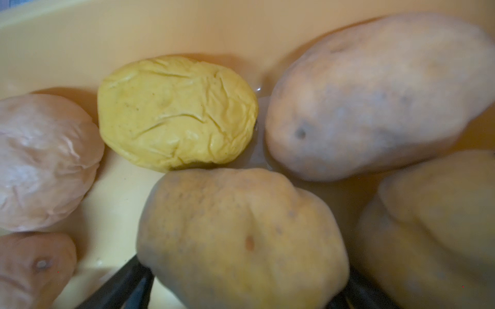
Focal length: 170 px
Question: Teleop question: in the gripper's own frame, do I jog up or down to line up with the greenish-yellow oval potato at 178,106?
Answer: up

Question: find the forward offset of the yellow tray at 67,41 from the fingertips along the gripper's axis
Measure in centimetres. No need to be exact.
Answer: 3 cm

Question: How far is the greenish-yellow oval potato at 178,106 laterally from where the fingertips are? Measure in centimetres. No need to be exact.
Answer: 3 cm to the left

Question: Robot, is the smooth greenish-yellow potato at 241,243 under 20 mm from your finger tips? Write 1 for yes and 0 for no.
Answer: 0

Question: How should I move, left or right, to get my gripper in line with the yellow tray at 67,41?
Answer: left

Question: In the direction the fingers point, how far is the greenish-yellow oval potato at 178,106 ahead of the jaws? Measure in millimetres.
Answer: 13 mm

